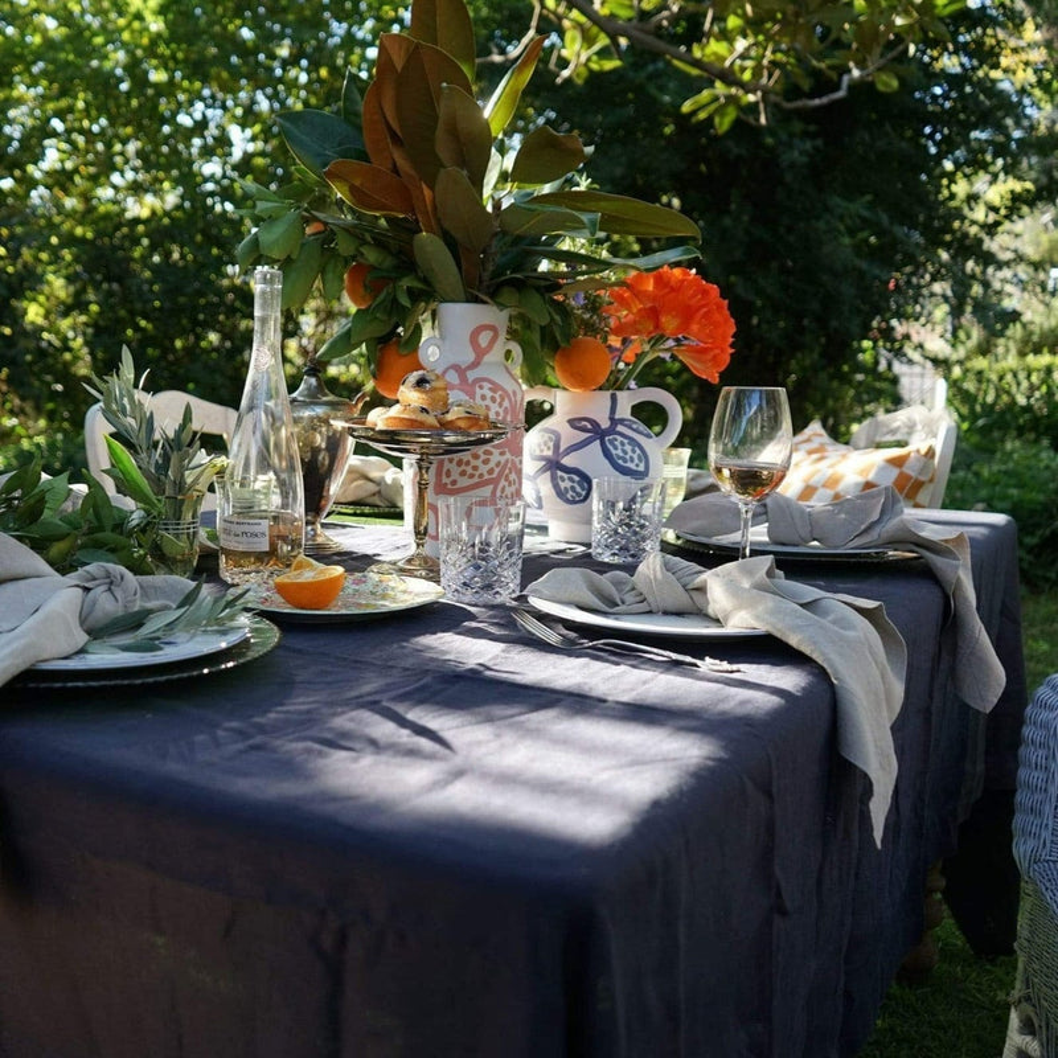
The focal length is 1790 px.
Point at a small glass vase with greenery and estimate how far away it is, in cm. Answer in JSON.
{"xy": [155, 470], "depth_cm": 164.0}
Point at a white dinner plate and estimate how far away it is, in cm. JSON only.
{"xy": [791, 549], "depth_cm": 192.1}
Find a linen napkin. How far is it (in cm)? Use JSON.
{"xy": [790, 622], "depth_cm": 148.8}
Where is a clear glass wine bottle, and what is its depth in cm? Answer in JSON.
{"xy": [262, 458], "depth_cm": 176.6}
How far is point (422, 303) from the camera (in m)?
1.942
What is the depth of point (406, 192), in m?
1.893
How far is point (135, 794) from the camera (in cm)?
118.7
